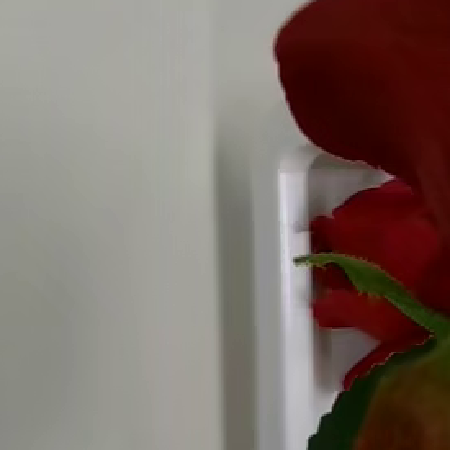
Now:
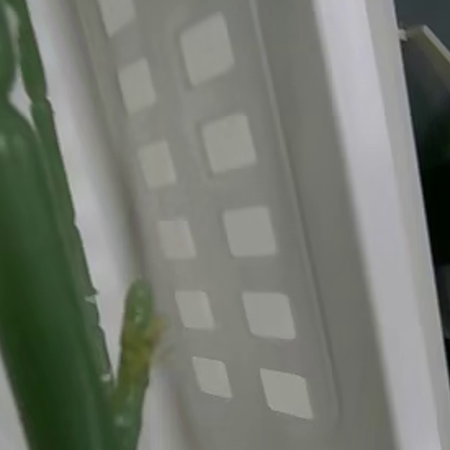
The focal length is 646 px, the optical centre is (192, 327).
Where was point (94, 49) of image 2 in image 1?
out of view
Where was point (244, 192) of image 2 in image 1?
out of view
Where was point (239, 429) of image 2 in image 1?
out of view
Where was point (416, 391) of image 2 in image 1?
out of view
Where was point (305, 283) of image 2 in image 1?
out of view
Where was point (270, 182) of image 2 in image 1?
out of view
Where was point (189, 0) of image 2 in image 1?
out of view
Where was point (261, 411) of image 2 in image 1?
out of view
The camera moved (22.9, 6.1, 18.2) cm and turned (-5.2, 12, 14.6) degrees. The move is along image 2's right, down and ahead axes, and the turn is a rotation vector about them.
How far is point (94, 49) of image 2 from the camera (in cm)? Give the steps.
Same point in image 1: out of view, so can't triangulate
Estimated depth ≈ 21.2 cm
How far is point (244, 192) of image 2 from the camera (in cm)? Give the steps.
Same point in image 1: out of view, so can't triangulate
Estimated depth ≈ 17.7 cm
